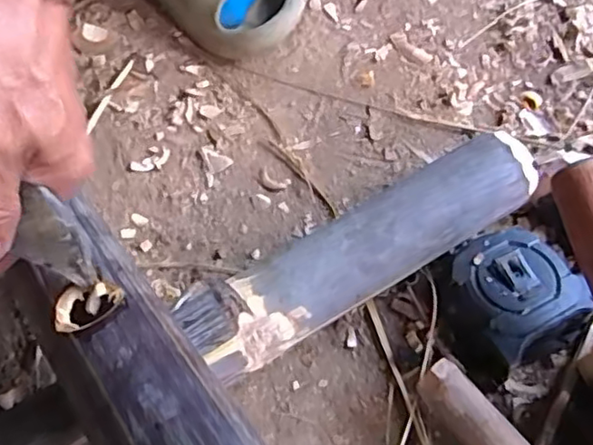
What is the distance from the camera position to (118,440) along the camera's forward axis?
0.255m

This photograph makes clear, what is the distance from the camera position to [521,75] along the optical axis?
533mm

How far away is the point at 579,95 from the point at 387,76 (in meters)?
0.159

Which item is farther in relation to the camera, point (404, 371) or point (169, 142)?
point (169, 142)

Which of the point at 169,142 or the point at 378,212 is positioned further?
the point at 169,142

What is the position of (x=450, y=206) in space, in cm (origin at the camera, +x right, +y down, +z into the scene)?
(9.8, -1.0, 39.5)

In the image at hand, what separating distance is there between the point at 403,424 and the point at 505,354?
0.074 meters

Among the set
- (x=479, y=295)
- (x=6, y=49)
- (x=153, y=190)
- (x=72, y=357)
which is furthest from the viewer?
(x=153, y=190)

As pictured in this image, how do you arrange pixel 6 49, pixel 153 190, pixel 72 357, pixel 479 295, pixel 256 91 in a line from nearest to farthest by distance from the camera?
1. pixel 6 49
2. pixel 72 357
3. pixel 479 295
4. pixel 153 190
5. pixel 256 91

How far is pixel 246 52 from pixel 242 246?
185 millimetres

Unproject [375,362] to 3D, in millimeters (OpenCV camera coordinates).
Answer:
(51, 90, 392)

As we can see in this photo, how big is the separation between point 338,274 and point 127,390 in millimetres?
148

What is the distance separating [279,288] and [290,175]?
14.0cm

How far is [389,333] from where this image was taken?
40.3 centimetres

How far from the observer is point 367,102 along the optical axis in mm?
523

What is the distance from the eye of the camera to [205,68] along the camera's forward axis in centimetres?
54.7

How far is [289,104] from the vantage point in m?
0.522

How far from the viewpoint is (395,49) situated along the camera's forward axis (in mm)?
555

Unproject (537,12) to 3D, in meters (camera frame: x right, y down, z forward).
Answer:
(0.215, -0.186, 0.562)

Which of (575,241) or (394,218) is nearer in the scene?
(575,241)

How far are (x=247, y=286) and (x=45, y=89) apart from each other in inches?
6.26

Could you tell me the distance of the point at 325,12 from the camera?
1.910 feet

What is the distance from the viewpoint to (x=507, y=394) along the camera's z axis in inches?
14.92
